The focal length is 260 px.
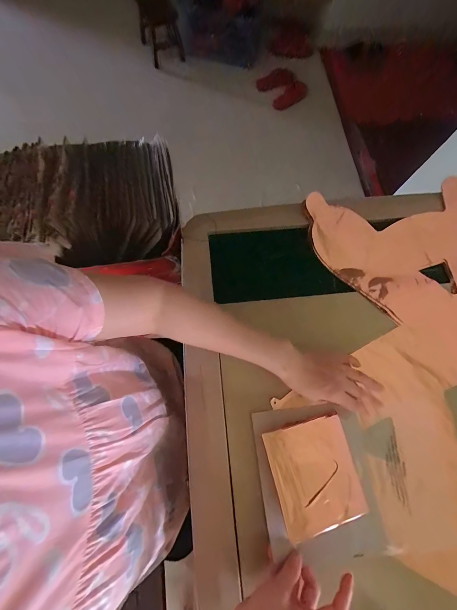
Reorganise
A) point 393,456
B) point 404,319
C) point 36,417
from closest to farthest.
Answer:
point 36,417, point 393,456, point 404,319

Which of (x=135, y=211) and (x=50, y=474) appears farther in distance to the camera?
(x=135, y=211)

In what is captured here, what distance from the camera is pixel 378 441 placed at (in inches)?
15.53

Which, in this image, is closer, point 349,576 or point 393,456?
point 349,576

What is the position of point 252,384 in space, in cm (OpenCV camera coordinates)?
(3.9, 13.2, 43.6)

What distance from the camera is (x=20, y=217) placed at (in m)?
0.433

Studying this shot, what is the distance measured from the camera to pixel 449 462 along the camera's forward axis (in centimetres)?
39.1

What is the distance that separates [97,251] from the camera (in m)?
0.487

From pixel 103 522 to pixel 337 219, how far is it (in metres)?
0.541

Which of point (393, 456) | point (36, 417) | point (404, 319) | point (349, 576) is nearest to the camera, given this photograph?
point (36, 417)

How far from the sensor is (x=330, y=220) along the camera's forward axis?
0.479 metres

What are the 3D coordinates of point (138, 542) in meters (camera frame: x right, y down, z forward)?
(-0.103, 0.270, 0.298)

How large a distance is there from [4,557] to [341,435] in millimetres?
381

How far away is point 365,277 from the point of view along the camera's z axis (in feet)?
1.530

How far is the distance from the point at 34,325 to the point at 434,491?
0.545 m

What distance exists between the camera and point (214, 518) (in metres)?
0.396

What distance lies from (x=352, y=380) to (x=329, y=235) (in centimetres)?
25.6

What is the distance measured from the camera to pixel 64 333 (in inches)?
9.22

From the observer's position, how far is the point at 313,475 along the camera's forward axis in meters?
0.364

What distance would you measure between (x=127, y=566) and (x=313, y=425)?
0.902 ft

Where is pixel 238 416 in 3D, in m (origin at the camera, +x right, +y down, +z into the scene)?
(0.017, 0.186, 0.437)

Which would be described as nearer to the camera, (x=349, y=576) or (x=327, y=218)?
(x=349, y=576)

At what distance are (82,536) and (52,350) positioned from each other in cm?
16.9
